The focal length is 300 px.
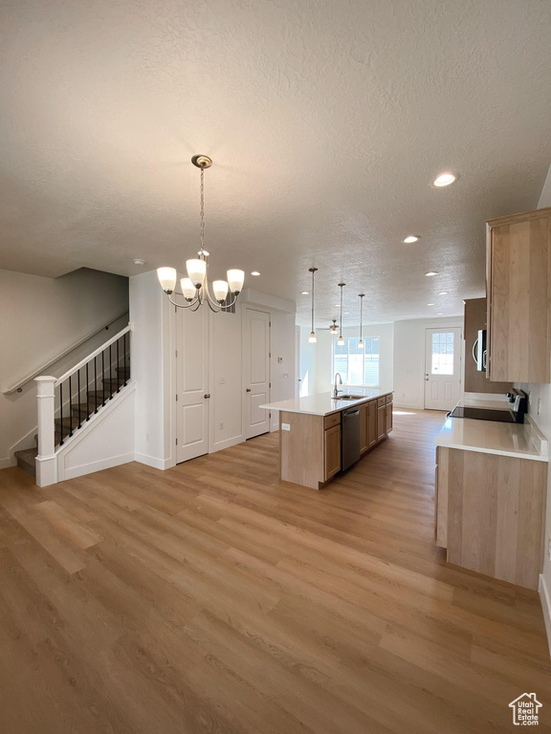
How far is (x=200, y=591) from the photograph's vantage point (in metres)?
1.90

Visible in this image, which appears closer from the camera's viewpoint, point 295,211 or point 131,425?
point 295,211

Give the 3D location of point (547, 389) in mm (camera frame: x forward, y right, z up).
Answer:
(1888, 1735, -143)

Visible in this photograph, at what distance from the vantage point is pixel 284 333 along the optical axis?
20.6 ft

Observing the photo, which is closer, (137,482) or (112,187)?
(112,187)

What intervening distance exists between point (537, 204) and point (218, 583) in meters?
3.71

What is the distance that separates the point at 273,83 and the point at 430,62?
66cm

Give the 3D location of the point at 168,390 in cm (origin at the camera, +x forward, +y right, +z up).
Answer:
(410, -148, -32)

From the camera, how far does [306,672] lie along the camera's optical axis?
4.59 feet

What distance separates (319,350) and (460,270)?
22.5 ft

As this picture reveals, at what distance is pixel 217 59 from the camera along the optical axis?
1221 mm

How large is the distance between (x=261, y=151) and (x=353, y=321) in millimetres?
7898

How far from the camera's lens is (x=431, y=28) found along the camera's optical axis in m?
1.10

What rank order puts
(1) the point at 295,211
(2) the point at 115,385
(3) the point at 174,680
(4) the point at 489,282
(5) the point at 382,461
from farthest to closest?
(2) the point at 115,385, (5) the point at 382,461, (1) the point at 295,211, (4) the point at 489,282, (3) the point at 174,680

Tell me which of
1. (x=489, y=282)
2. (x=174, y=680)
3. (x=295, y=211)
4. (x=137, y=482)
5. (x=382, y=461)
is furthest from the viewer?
(x=382, y=461)

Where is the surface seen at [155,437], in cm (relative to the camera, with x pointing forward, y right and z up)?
(417, -169, -99)

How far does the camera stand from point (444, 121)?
153cm

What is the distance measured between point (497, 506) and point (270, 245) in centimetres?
299

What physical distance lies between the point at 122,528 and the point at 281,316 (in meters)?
4.61

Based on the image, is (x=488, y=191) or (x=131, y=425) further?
(x=131, y=425)

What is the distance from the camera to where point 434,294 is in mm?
5539

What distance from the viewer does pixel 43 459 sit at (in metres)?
3.52

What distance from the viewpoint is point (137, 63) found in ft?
4.06
